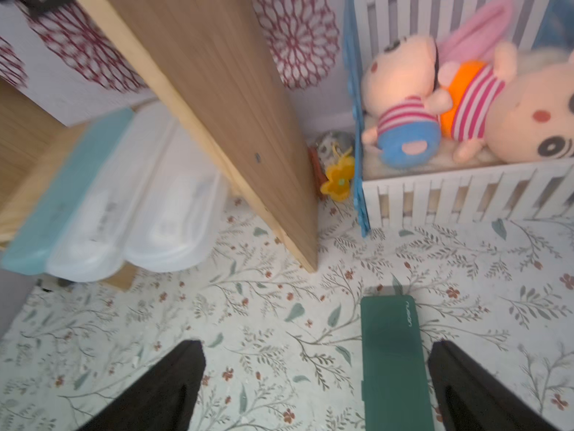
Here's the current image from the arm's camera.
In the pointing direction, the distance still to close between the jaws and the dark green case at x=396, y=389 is 4.2 in.
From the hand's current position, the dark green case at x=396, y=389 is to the right.
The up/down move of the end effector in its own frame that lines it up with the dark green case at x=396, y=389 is 8.0 in down.
